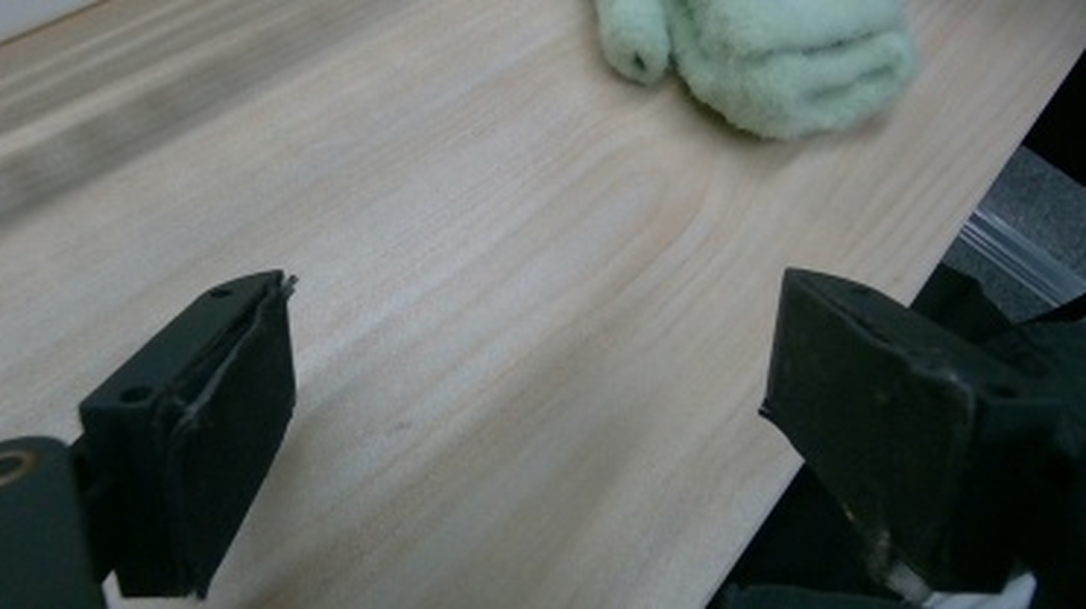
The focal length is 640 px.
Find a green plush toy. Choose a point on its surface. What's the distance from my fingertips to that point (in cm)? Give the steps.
Where the fingertips would meet: pixel (537, 300), depth: about 11.4 cm
Green plush toy: pixel (727, 1), depth: about 15.4 cm
Ahead = object depth - fingertip depth = 15.4 - 11.4 = 4.0 cm
Right of the fingertips: about 5.0 cm
Down from the fingertips: about -7.0 cm
Distance = sqrt(ahead^2 + right^2 + down^2) = sqrt(4.0^2 + 5.0^2 + (-7.0)^2) = 9.5 cm
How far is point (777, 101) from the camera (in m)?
0.150
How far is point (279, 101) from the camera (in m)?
0.144
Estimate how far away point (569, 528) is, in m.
0.112
